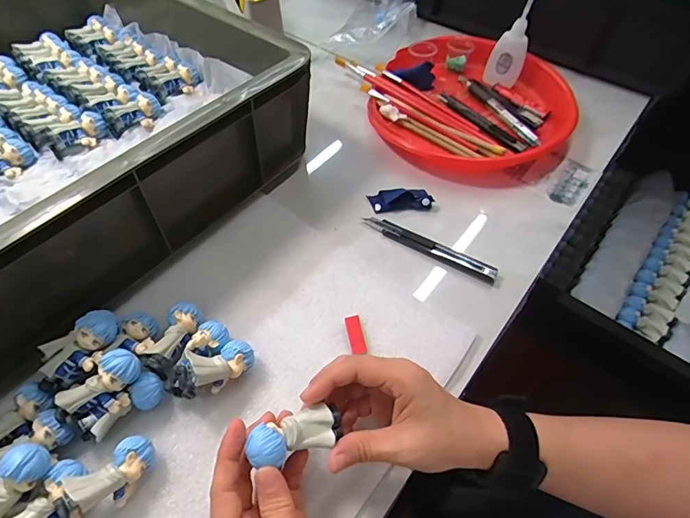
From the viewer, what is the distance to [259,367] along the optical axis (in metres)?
0.35

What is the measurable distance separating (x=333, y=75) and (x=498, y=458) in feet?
1.72

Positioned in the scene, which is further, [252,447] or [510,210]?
[510,210]

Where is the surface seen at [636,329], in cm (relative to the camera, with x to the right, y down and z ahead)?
(39.2, 9.4, 58.6)

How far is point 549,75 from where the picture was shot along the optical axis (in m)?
0.57

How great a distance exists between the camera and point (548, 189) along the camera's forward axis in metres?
0.48

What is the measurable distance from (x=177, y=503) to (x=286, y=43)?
403 mm

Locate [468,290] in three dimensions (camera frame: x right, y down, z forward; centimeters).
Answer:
(11.6, 3.0, 40.5)

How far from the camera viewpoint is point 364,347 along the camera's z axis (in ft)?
1.18

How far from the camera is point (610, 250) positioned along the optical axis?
664 mm

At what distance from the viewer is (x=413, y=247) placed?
42.8cm

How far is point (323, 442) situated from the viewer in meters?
0.27

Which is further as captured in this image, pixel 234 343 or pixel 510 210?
pixel 510 210

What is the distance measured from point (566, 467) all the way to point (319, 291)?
0.23 metres

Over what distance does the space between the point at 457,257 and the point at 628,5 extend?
0.40 metres

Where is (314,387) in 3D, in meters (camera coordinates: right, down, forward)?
(-0.020, 0.085, 0.279)

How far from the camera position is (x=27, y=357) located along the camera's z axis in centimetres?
35.3

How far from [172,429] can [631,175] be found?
84.6 centimetres

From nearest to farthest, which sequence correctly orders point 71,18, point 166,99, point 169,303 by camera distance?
point 169,303, point 166,99, point 71,18

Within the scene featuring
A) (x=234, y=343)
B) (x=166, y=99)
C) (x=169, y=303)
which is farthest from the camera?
(x=166, y=99)

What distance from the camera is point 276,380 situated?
1.128 feet

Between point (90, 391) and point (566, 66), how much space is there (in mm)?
692

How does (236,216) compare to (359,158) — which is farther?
(359,158)
